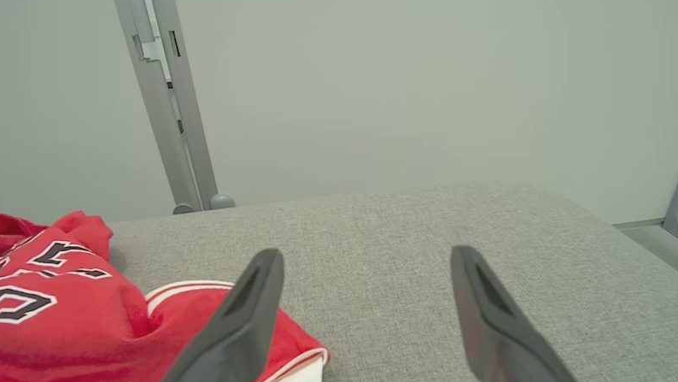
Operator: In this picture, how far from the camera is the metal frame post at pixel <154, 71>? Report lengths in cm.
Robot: 63.6 centimetres or so.
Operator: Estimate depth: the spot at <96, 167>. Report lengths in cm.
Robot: About 67.3 centimetres.
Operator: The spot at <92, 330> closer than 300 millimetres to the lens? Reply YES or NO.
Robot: YES
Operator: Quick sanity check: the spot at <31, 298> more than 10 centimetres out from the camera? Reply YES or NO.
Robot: YES
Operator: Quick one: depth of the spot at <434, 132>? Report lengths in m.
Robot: Somewhere near 0.737 metres.
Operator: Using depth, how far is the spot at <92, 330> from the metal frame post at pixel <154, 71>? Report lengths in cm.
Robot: ~52.8 centimetres
